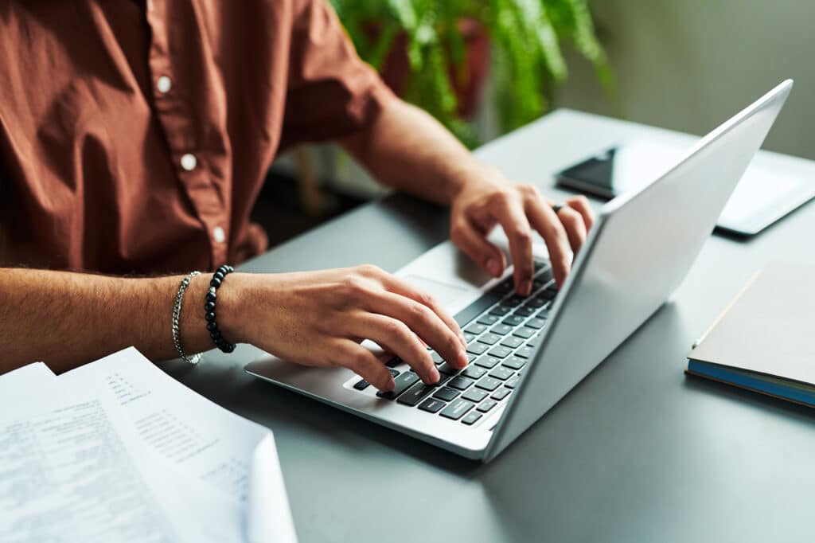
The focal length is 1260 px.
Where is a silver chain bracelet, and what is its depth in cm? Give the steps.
Pixel: (177, 320)
Opposite edges: (181, 279), (184, 361)
Size in pixels = sqrt((184 - 181)**2 + (361 - 279)**2) = 82 px
Actual size ~ 6.1 cm
Distance from the camera = focal length * actual size / size in pixels = 1260 * 6.1 / 82 = 93.7 cm
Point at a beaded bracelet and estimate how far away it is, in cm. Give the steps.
Pixel: (212, 309)
Opposite edges: (216, 270), (218, 348)
Size in pixels = sqrt((218 - 216)**2 + (348 - 270)**2) = 78 px
Actual size ~ 5.7 cm
Distance from the camera = focal length * actual size / size in pixels = 1260 * 5.7 / 78 = 92.1 cm
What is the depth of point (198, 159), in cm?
116.5
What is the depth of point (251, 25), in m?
1.225
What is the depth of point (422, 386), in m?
0.859
